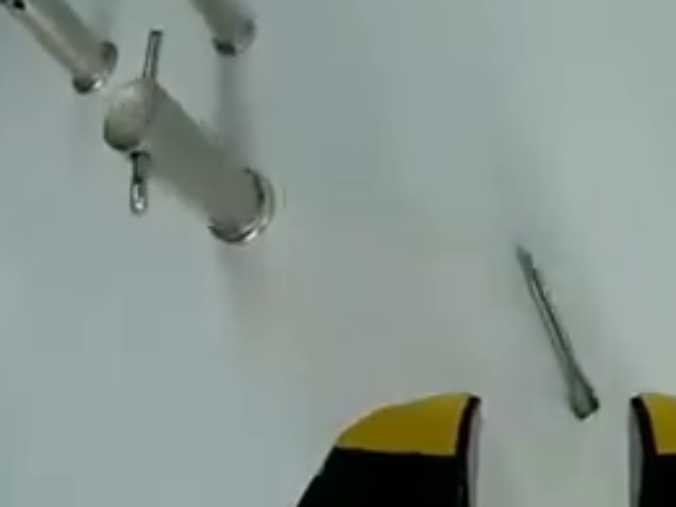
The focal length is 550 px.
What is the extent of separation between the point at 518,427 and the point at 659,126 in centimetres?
10.3

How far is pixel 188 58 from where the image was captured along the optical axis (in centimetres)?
21.1

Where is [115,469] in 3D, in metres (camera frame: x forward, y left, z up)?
(0.174, 0.084, -0.076)

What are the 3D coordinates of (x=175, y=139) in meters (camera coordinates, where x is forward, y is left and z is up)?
(0.132, 0.042, 0.026)

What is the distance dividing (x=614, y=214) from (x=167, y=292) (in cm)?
14.7

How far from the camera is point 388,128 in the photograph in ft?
0.575

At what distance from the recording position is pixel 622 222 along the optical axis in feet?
0.474

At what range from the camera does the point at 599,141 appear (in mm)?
153

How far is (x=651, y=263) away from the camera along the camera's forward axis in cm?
13.9

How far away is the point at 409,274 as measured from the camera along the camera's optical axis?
0.526ft

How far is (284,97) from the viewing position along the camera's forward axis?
19.1 cm

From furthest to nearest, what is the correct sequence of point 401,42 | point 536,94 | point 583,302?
1. point 401,42
2. point 536,94
3. point 583,302

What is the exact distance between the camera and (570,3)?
16.9cm

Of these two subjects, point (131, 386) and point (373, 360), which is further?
point (131, 386)

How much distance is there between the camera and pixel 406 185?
16.8 cm

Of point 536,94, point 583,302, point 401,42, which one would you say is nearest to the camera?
point 583,302

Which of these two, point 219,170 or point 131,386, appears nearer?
point 219,170

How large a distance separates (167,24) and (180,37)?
0.013 meters

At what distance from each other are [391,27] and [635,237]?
113 mm

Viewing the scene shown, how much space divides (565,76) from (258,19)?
12.2cm

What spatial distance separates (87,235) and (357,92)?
119 mm

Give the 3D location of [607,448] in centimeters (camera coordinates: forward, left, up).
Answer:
(13.1, -6.8, -5.6)

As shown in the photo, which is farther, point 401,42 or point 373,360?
point 401,42
